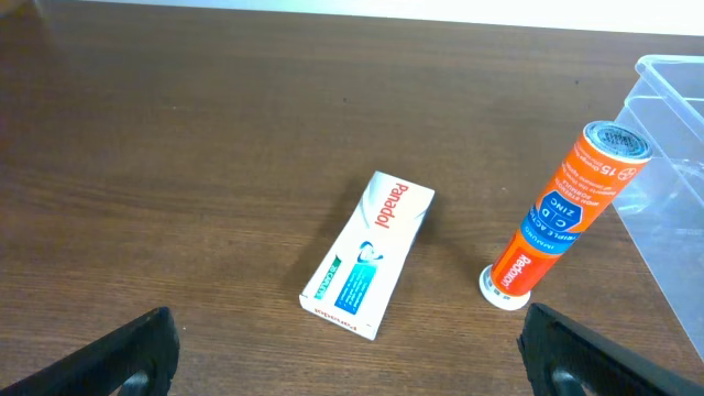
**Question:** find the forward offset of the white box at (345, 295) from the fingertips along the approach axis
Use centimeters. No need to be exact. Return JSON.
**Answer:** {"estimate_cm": 10}

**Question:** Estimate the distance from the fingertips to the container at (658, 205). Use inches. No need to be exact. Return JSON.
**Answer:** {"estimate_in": 11}

